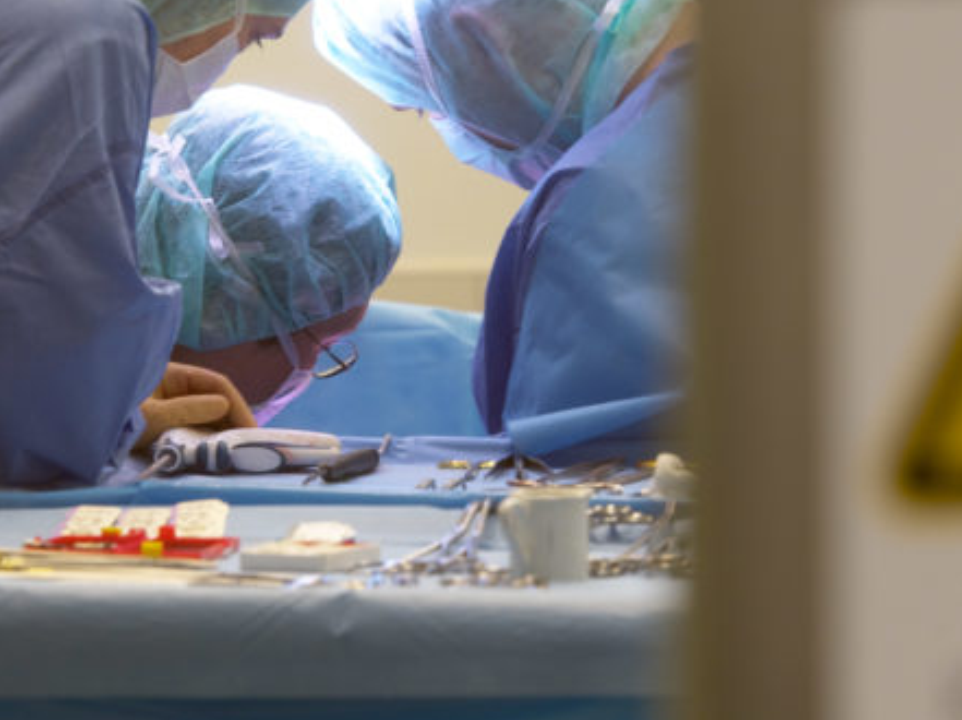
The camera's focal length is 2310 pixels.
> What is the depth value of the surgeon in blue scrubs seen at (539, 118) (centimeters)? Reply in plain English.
The range from the camera to the surgeon in blue scrubs seen at (539, 118) is 193.6 centimeters.
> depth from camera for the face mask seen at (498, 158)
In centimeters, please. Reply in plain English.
The z-distance from the camera to the face mask seen at (498, 158) is 206.2 centimeters.
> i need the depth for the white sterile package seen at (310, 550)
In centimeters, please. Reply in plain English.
Along the camera's viewing axis, the white sterile package seen at (310, 550) is 135.9 centimeters out.
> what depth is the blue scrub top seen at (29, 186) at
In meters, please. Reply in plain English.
The blue scrub top seen at (29, 186) lies at roughly 1.540 meters from the camera.
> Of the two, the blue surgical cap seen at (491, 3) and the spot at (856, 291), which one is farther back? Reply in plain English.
Seen from the camera, of the blue surgical cap seen at (491, 3) and the spot at (856, 291) the further one is the blue surgical cap seen at (491, 3).
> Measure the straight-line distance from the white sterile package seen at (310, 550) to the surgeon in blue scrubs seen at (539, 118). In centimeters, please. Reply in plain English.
The real-world distance between the white sterile package seen at (310, 550) and the surgeon in blue scrubs seen at (539, 118) is approximately 66.3 centimeters.
